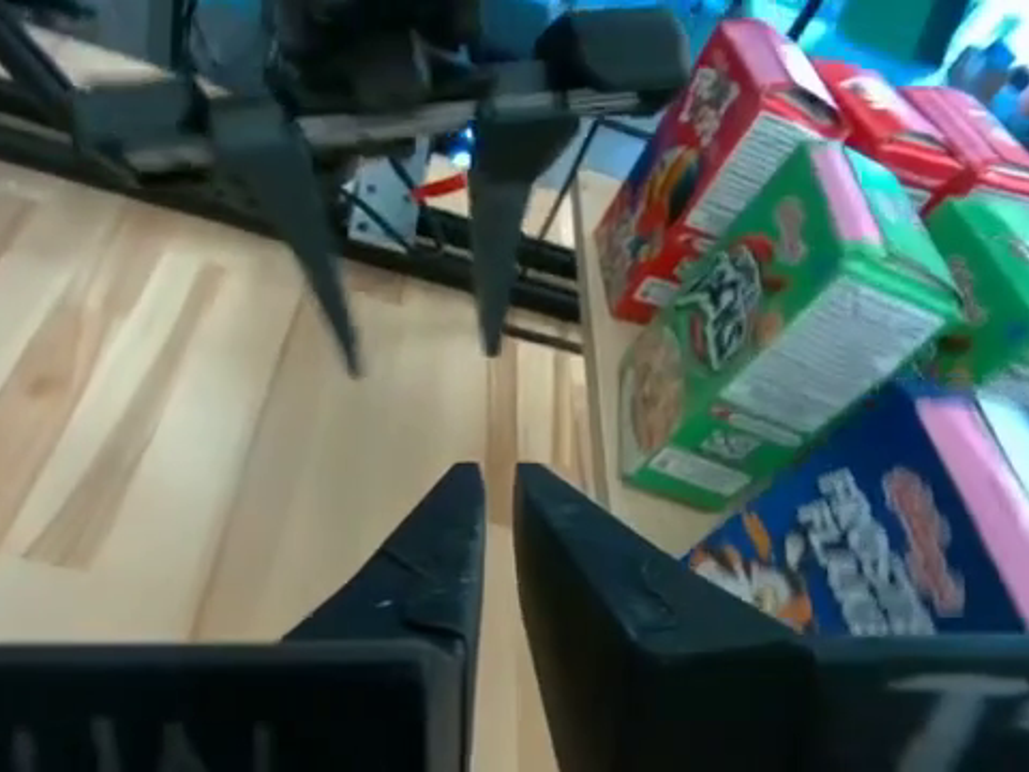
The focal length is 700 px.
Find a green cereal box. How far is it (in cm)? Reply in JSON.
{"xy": [815, 301], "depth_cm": 20.1}
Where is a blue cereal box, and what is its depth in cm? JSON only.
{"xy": [933, 528], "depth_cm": 14.2}
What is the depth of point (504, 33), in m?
0.23
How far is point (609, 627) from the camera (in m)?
0.06
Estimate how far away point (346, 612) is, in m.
0.06
